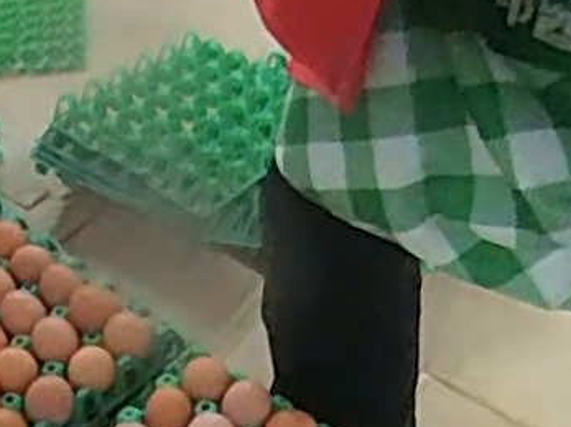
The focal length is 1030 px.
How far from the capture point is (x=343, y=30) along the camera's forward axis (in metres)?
0.317

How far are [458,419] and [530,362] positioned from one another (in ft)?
0.798

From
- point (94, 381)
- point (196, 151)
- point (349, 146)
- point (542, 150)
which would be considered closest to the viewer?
point (542, 150)

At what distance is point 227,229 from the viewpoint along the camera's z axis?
1244 millimetres

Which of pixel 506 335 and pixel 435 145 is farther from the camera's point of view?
pixel 506 335

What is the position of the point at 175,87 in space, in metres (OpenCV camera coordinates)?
(-0.142, -0.161, 1.317)

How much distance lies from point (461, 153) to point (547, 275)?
0.094 metres

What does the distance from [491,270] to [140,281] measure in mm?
671

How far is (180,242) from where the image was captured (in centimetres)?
125.9

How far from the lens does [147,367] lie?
34.95 inches

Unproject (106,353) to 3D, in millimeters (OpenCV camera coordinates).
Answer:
(-152, 119, 864)

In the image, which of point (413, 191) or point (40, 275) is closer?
point (413, 191)

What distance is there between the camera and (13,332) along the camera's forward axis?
882mm

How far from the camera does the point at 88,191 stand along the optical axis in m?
1.301

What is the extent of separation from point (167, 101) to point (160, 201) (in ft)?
0.457

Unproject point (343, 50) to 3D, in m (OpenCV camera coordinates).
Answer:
(0.018, -0.051, 0.326)

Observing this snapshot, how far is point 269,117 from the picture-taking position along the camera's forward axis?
4.138 ft

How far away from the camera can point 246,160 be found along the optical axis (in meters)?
1.184

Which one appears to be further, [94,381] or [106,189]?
[106,189]

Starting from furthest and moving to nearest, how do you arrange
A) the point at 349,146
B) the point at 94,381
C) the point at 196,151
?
the point at 196,151, the point at 94,381, the point at 349,146

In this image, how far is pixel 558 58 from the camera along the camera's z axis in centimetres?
59.2

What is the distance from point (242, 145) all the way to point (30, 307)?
38.2 centimetres

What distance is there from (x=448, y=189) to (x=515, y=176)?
6.1 centimetres
